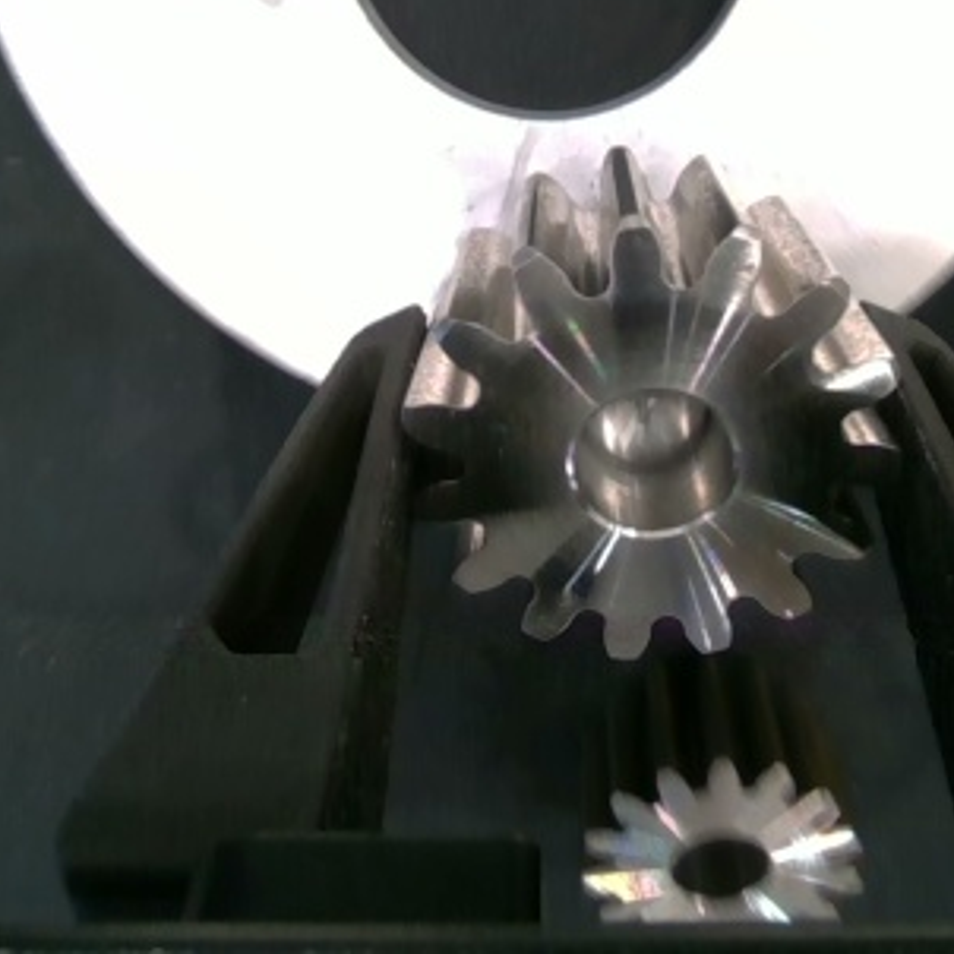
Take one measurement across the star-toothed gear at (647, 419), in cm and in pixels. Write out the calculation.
True size ≈ 4.9 cm
Opposite edges: (596, 610), (714, 177)
Size in pixels = √((714 - 596)² + (610 - 177)²) = 449 px
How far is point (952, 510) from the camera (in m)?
0.087
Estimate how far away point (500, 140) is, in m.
0.133
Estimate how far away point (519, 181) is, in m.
0.134
